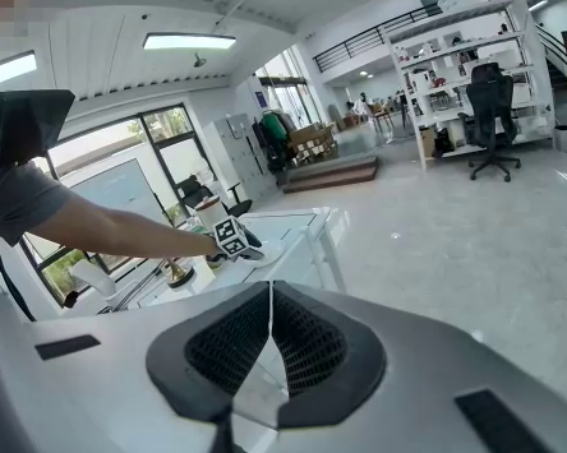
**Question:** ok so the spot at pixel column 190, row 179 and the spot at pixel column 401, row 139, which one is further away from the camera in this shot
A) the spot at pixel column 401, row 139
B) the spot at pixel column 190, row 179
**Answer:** B)

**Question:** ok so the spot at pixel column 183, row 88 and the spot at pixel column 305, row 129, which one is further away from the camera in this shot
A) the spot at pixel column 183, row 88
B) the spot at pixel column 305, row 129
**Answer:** B)

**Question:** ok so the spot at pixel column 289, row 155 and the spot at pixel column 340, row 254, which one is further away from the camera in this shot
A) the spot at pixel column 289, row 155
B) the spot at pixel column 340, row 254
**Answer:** A)

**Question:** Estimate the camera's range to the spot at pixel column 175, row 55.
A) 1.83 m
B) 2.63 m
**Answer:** A)

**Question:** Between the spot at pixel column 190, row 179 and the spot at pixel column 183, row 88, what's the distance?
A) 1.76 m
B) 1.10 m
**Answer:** A)

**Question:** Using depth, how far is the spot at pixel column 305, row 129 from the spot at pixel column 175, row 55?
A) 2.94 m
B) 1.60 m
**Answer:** A)

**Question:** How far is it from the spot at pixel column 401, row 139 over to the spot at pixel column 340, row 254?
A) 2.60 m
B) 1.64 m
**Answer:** A)

